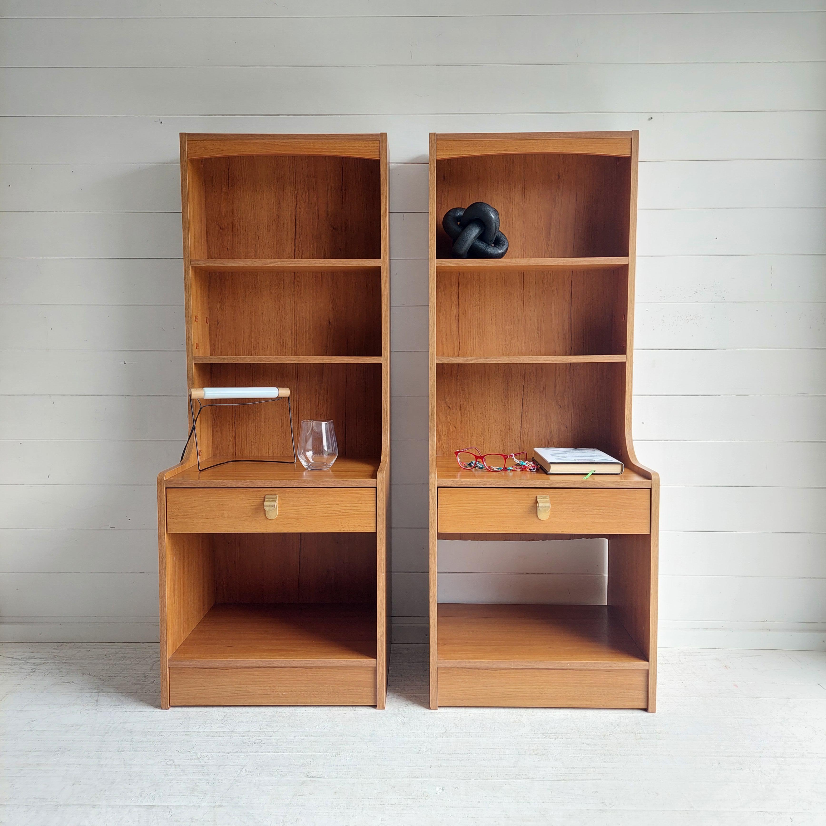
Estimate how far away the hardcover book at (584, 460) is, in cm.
173.0
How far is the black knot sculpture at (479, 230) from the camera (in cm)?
184.6
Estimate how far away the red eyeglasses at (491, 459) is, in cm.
197.3
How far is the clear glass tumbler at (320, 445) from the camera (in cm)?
181.1
